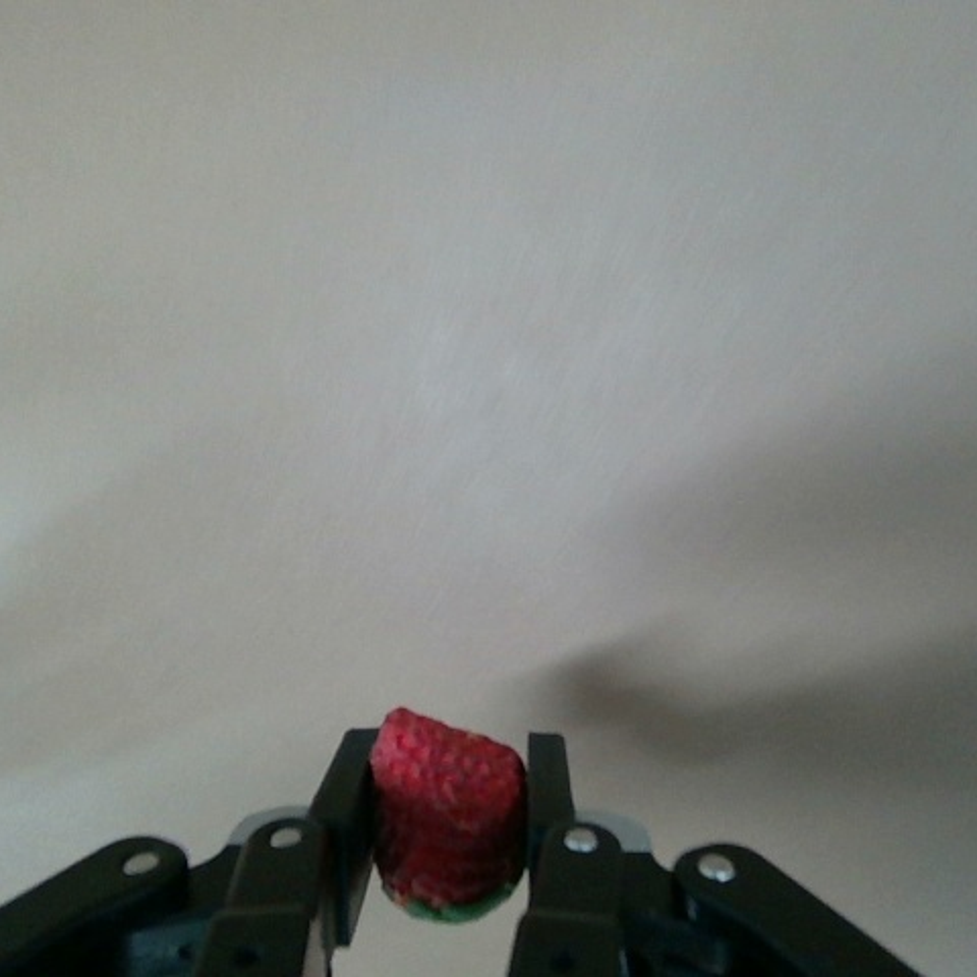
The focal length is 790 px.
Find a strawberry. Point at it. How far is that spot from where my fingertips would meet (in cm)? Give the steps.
Where the fingertips would meet: pixel (458, 778), depth ≈ 16.4 cm
Strawberry: pixel (452, 784), depth ≈ 13.2 cm
Forward = object depth - fingertip depth = 13.2 - 16.4 = -3.2 cm
Right of the fingertips ≈ 0.1 cm
Down from the fingertips ≈ -1.0 cm
Total distance = sqrt(forward^2 + right^2 + down^2) = sqrt((-3.2)^2 + 0.1^2 + (-1.0)^2) = 3.4 cm
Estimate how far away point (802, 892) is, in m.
0.104
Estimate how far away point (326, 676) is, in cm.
22.6
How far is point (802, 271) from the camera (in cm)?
17.9
